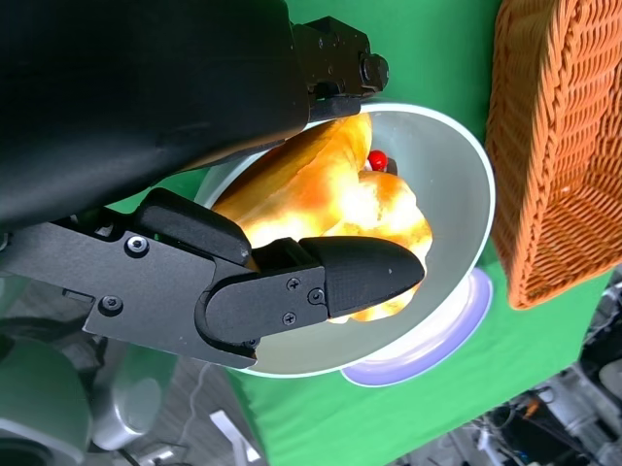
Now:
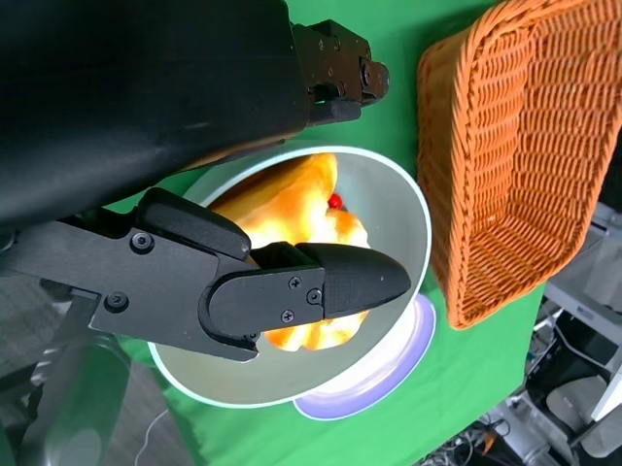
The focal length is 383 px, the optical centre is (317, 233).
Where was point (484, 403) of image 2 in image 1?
[535, 376]
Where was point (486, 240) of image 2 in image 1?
[557, 213]
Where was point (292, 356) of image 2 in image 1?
[340, 328]
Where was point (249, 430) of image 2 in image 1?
[295, 390]
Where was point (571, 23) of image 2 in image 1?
out of view
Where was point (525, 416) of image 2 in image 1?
[572, 385]
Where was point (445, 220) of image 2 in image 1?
[515, 194]
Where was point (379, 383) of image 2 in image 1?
[427, 354]
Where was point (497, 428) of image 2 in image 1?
[541, 395]
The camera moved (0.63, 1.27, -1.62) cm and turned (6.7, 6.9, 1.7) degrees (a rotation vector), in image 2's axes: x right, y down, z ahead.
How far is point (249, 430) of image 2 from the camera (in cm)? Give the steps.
Same point in image 1: (295, 390)
Lens distortion: small
With the camera's turn undone = (295, 390) rotated by (-6.7, -6.9, -1.7) degrees = (251, 449)
Disparity in y = 449 - 430 = 19 px
Pixels from centre = 449 - 233 = 216 px
Depth = (focal length * move down - pixels from centre * move ahead) / disparity = (383 * 1.27 - 216 * (-1.62)) / 19 = (486.41 - (-349.92)) / 19 = 836.33 / 19 = 44.0 cm
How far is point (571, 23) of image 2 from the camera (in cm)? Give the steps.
Same point in image 1: out of view, so can't triangulate
Depth ~ 31.5 cm
